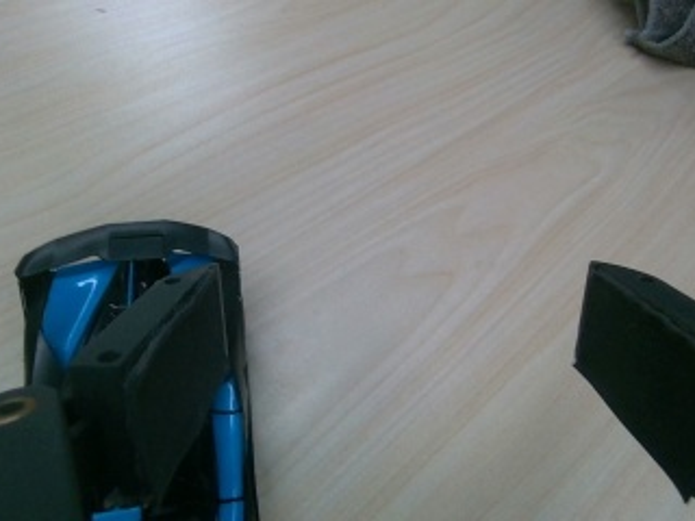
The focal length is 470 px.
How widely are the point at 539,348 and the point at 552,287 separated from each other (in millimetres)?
31

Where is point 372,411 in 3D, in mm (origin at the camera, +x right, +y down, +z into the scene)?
(9, 56, 174)

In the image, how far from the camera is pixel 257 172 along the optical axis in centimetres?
21.9

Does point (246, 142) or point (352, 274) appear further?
point (246, 142)

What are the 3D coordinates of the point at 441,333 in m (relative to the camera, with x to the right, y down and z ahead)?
(0.039, 0.030, 0.193)

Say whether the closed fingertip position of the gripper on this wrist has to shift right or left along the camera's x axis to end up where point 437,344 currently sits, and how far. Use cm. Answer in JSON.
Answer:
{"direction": "right", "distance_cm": 2.5}

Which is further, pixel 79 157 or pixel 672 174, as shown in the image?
pixel 672 174

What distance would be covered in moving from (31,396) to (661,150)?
12.17 inches

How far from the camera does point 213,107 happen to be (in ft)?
0.769

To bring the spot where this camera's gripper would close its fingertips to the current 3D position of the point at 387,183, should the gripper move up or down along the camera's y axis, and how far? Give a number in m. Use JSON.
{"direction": "up", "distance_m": 0.044}

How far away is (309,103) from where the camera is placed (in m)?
0.244

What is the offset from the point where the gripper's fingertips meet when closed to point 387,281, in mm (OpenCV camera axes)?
(5, 1, 87)

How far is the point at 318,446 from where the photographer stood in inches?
6.55

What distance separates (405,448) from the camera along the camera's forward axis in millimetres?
170

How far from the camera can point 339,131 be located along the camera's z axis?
0.238m

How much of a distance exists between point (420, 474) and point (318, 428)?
40mm

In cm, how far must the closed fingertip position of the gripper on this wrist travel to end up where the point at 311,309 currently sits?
8.2

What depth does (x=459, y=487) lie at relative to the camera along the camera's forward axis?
0.544 ft

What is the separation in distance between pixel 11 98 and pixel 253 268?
14.3 cm

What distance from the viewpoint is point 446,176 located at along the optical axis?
233mm

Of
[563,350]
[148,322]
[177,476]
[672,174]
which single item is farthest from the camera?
[672,174]

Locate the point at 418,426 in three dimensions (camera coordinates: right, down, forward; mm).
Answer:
(26, 62, 174)

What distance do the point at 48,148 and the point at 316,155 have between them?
11.9 centimetres

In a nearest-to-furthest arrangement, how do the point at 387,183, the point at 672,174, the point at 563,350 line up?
the point at 563,350 < the point at 387,183 < the point at 672,174

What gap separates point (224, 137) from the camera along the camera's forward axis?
0.226 meters

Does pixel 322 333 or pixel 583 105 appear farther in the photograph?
pixel 583 105
